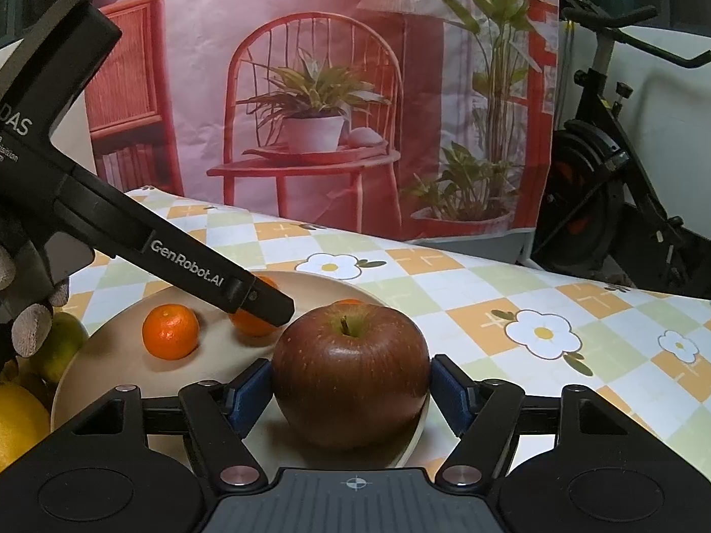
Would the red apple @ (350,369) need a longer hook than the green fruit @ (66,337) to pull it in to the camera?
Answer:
no
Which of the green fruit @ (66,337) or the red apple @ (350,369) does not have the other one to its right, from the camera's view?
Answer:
the red apple
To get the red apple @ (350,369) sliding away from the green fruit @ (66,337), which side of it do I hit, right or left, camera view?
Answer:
left
